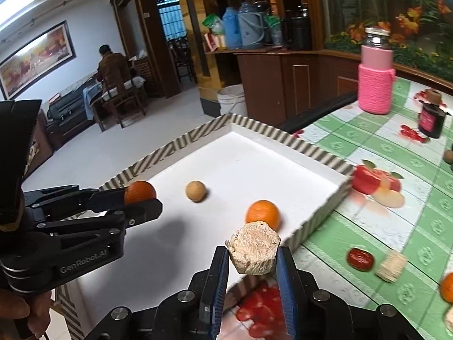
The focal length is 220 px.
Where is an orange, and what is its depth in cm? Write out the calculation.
Position in the image: (263, 210)
Edge pixels: (248, 209), (280, 218)
Size in the image = sqrt((280 - 248)**2 + (218 - 209)**2) = 33 px
Real size ~ 3.1 cm
Depth = focal length * real size / size in the image = 220 * 3.1 / 33 = 20.7 cm
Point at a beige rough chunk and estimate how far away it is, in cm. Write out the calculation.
Position in the image: (253, 246)
Edge pixels: (242, 227), (269, 272)
Size in the image = sqrt((269 - 242)**2 + (272 - 227)**2) = 52 px
Real size ~ 2.9 cm
Depth = focal length * real size / size in the image = 220 * 2.9 / 52 = 12.3 cm
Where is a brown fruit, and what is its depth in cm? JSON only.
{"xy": [359, 259], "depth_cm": 18.0}
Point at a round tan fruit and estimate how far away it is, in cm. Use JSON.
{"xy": [195, 190], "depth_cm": 25.1}
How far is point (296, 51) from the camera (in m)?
1.154
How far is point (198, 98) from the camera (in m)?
2.887
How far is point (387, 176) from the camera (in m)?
0.264
